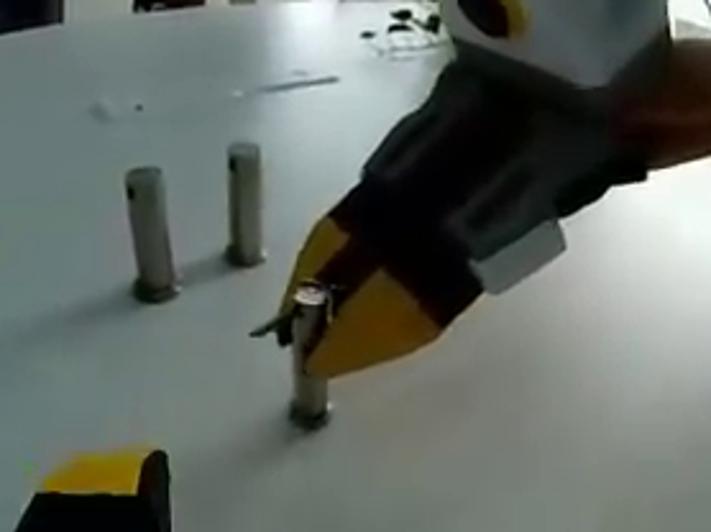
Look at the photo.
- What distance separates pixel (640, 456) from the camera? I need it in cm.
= 20.2
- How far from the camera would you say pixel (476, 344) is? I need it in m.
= 0.261
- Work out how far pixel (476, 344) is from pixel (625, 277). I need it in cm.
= 13.3
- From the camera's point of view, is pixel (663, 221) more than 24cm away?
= Yes.
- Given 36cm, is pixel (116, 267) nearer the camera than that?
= Yes.
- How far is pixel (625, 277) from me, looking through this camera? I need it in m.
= 0.322
